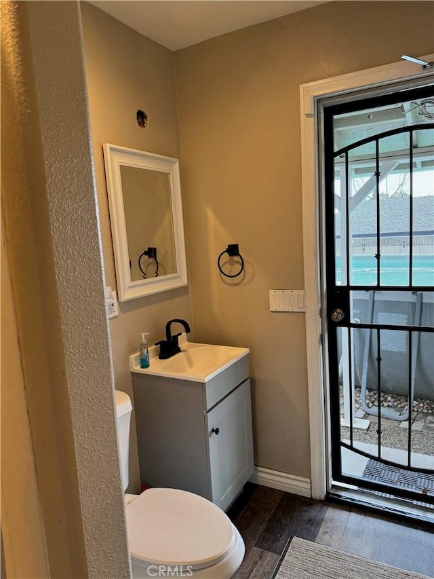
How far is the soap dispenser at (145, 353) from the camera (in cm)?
203.9
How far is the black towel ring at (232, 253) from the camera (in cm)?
227.7
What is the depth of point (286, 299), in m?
2.166
